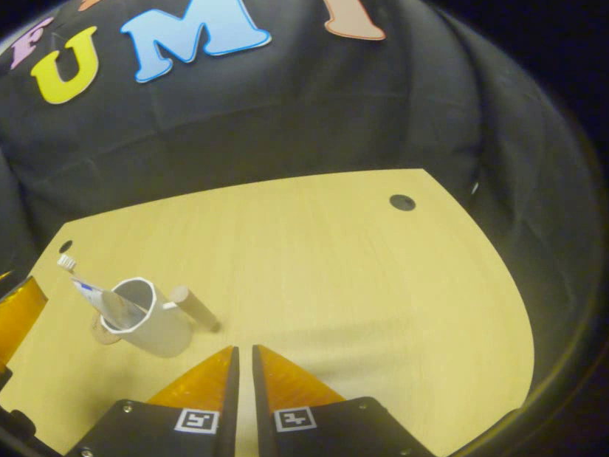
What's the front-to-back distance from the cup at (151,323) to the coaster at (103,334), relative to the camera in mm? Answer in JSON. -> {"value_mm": 45}
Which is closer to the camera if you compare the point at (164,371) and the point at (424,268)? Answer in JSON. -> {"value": "point at (164,371)"}
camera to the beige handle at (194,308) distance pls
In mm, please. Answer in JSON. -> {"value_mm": 202}
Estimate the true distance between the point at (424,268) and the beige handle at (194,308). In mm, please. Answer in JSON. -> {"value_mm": 319}
